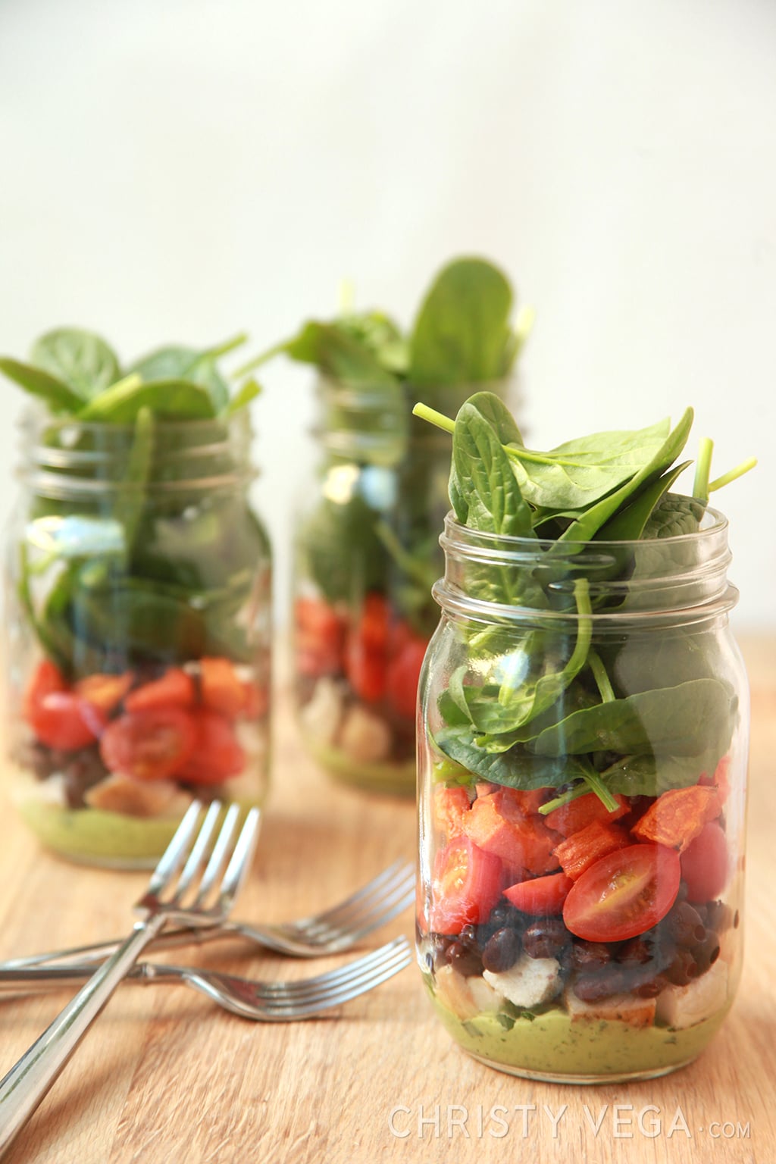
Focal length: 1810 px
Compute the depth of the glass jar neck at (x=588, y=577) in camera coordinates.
Roughly 43.5 cm.
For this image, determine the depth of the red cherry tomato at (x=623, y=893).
43.4 cm.
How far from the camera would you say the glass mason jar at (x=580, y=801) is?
About 43.2 cm.
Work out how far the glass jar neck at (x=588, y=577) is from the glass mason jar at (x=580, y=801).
5.4 cm or so.
